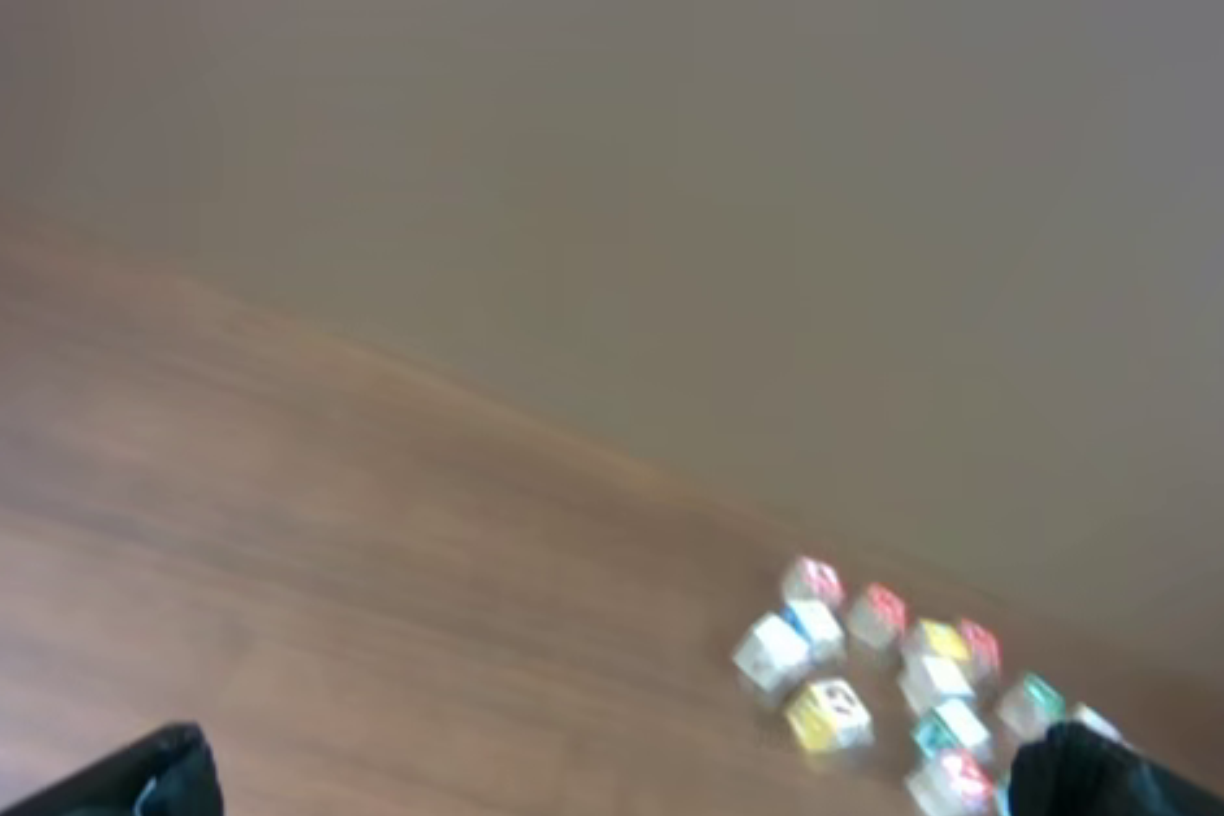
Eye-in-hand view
the cube @ 827,713, width
Round it. 2 inches
